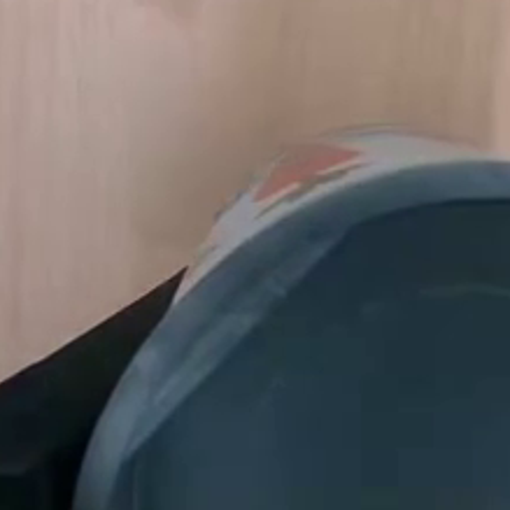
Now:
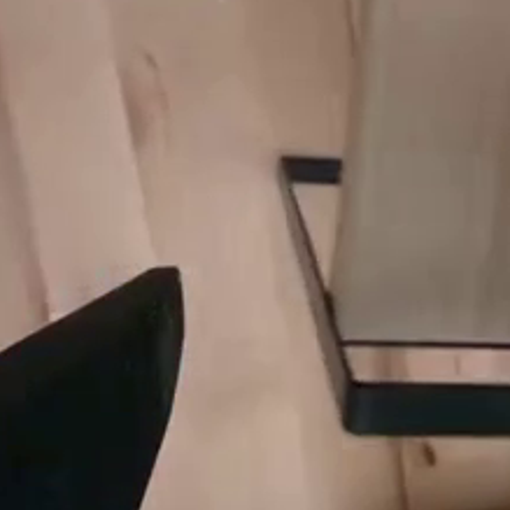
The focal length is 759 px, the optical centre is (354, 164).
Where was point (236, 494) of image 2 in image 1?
out of view
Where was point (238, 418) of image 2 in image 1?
out of view
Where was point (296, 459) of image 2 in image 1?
out of view
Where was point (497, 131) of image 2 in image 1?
out of view
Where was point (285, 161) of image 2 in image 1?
out of view
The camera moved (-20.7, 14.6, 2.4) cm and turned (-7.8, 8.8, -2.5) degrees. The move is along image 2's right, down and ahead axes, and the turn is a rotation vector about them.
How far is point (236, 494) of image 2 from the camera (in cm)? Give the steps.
In image 1: out of view, so can't triangulate
Depth ≈ 34.4 cm
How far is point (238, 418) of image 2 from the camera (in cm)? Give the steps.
In image 1: out of view, so can't triangulate
Depth ≈ 33.5 cm
